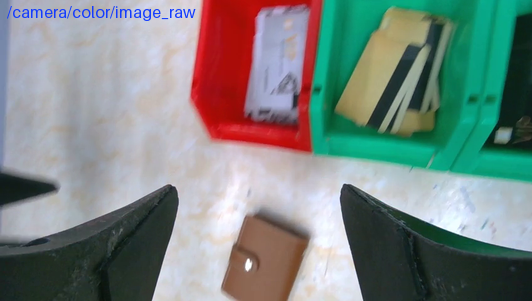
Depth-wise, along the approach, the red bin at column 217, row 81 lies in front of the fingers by 166 millimetres.
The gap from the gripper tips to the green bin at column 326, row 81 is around 126 millimetres.
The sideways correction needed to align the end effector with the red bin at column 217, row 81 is 48 millimetres to the left.
